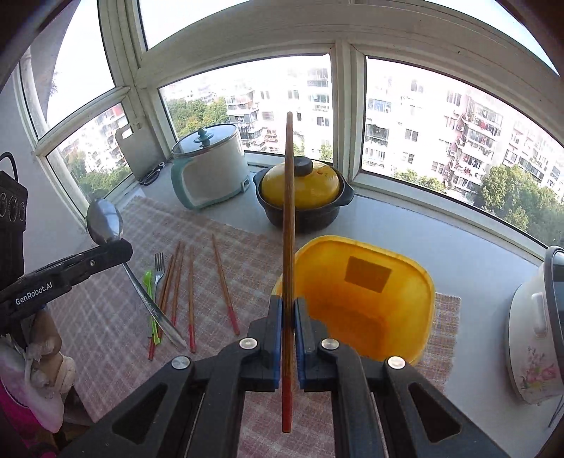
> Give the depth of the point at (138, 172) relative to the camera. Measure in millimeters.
664mm.
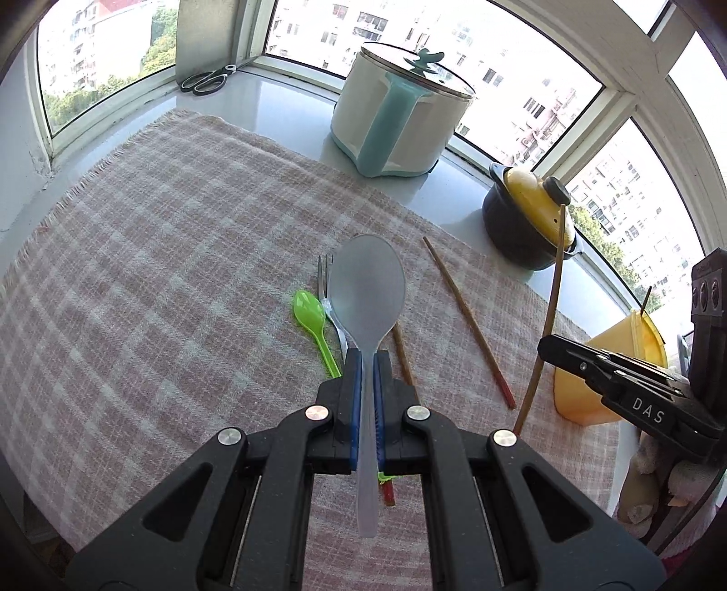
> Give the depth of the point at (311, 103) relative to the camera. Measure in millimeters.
411mm.
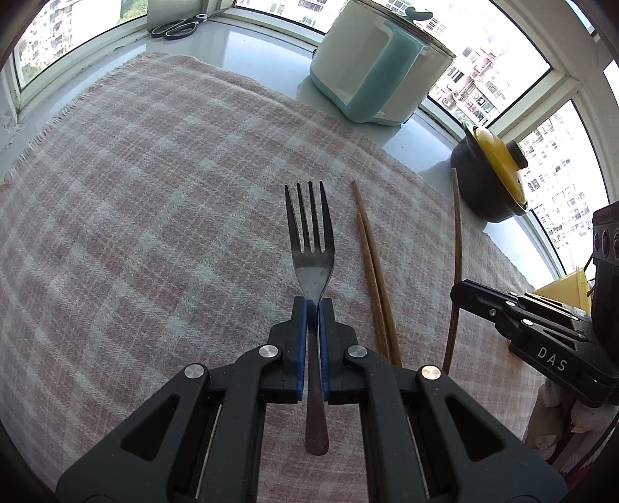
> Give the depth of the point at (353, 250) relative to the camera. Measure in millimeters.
194mm.
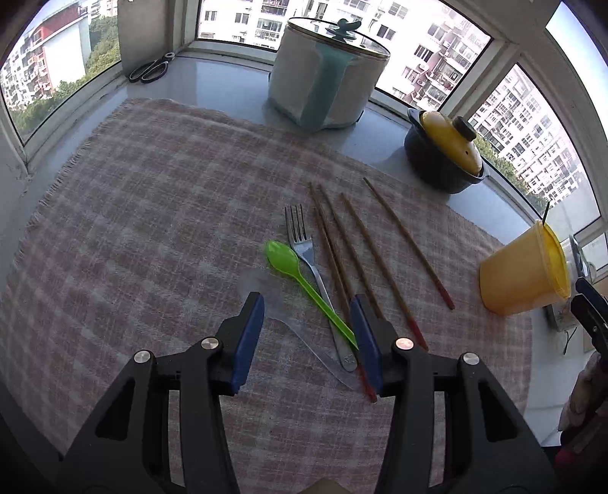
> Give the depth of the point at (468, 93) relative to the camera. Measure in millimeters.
333mm.
